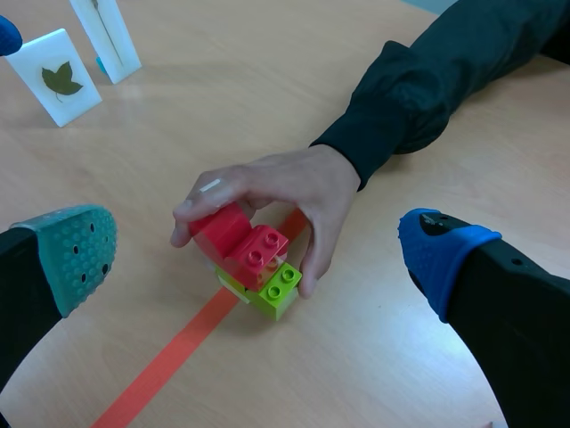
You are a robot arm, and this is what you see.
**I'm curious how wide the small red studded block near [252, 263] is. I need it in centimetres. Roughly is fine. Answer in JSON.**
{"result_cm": 4}

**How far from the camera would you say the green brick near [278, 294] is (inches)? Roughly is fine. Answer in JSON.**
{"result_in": 10}

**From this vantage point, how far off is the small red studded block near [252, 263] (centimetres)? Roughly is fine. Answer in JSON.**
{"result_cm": 22}

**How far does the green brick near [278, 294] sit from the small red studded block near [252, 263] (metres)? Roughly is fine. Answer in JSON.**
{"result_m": 0.04}

